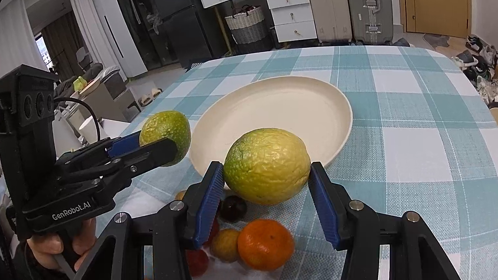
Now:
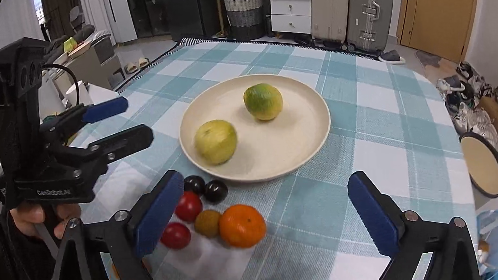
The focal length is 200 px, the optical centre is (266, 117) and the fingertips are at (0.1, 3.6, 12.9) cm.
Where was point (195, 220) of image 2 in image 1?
[211, 243]
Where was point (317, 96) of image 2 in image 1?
[333, 89]
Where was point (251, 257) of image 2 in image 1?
[279, 279]
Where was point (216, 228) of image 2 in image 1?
[234, 249]
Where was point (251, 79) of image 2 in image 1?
[262, 84]
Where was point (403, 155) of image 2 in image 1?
[437, 135]
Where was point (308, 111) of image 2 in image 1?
[326, 106]
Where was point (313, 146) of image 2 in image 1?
[337, 142]
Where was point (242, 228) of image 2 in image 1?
[264, 247]
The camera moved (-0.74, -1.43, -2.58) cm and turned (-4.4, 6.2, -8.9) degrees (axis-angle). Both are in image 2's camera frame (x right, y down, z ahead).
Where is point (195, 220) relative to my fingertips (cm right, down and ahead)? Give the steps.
In image 1: (211, 243)
Lens distortion: large, but it mostly cancels out here
Corrected for the turn = (211, 243) rotated by (4.4, -6.2, 8.9) degrees = (172, 216)
Parallax in x = 172 - 195 = -23 px
Pixels from centre = 172 - 266 = -94 px
Depth = (focal length × move right - pixels from centre × move ahead) / parallax = (200 × (-0.74) - (-94) × (-2.58)) / (-23) = (-148 - 242.52) / (-23) = -390.52 / (-23) = 17.0 cm
Right of the camera ≈ -7.0 cm
Down from the camera ≈ 10.2 cm
Offset = (right, down, depth) - fingertips = (-7.0, 10.2, 17.0) - (0.1, 3.6, 12.9) = (-7.1, 6.6, 4.1) cm
Would closing now pinch that exact spot? no
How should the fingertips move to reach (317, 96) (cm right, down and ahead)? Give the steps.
In image 1: (333, 89)
Lens distortion: small
Corrected for the turn = (333, 89) rotated by (4.4, -6.2, 8.9) degrees = (315, 83)
Parallax in y = 83 - 96 = -13 px
Pixels from centre = 83 - 117 = -34 px
Depth = (focal length × move down - pixels from centre × move ahead) / parallax = (200 × (-1.43) - (-34) × (-2.58)) / (-13) = (-286 - 87.72) / (-13) = -373.72 / (-13) = 28.7 cm
Right of the camera ≈ 7.6 cm
Down from the camera ≈ -3.1 cm
Offset = (right, down, depth) - fingertips = (7.6, -3.1, 28.7) - (0.1, 3.6, 12.9) = (7.5, -6.7, 15.8) cm
Would closing now pinch that exact spot? no
